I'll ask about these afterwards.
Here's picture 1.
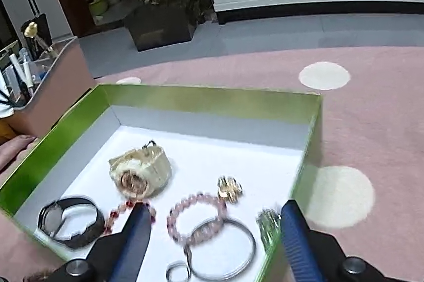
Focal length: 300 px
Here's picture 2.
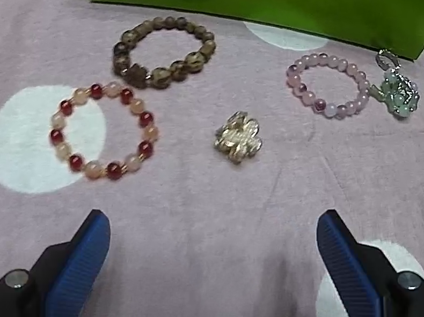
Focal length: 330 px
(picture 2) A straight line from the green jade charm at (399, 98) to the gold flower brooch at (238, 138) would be 12.8 centimetres long.
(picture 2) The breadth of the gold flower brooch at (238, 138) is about 2.3 centimetres.
